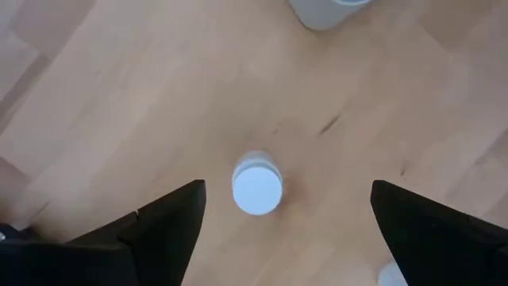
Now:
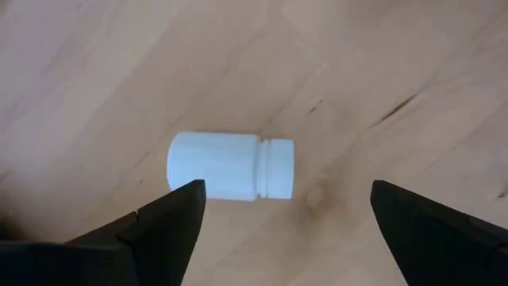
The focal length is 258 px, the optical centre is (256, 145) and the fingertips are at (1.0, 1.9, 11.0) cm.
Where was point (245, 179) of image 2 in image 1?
[235, 184]
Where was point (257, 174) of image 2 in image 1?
[243, 180]
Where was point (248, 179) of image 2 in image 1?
[237, 185]
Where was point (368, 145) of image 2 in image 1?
[315, 150]
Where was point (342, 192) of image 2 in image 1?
[302, 186]
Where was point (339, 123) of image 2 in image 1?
[294, 137]
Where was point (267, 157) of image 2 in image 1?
[248, 168]
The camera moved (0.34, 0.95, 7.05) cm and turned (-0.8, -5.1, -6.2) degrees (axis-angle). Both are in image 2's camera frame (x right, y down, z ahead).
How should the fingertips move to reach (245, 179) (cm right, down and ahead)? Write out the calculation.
Match in image 1: (235, 184)
Lens distortion: small
Corrected for the turn = (235, 184) rotated by (0.8, 5.1, 6.2) degrees = (254, 179)
Parallax in x = 254 − 245 = 9 px, too small to triangulate
Depth ≈ 14.5 cm
Right of the camera = (x − centre x) × depth ÷ focal length = (245 − 256) × 14.5 ÷ 258 = -0.6 cm
Down from the camera = (y − centre y) × depth ÷ focal length = (179 − 145) × 14.5 ÷ 258 = 1.9 cm
From the fingertips = (right, down, depth) − fingertips = (-0.6, 1.9, 14.5) − (1.0, 1.9, 11.0) = (-1.6, 0.0, 3.5) cm
Between the fingers? no
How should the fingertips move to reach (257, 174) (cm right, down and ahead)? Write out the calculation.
Match in image 1: (243, 180)
Lens distortion: small
Corrected for the turn = (243, 180) rotated by (0.8, 5.1, 6.2) degrees = (262, 176)
Parallax in x = 262 − 257 = 5 px, too small to triangulate
Depth ≈ 14.7 cm
Right of the camera = (x − centre x) × depth ÷ focal length = (257 − 256) × 14.7 ÷ 258 = 0.1 cm
Down from the camera = (y − centre y) × depth ÷ focal length = (174 − 145) × 14.7 ÷ 258 = 1.7 cm
From the fingertips = (right, down, depth) − fingertips = (0.1, 1.7, 14.7) − (1.0, 1.9, 11.0) = (-0.9, -0.2, 3.7) cm
Between the fingers? no
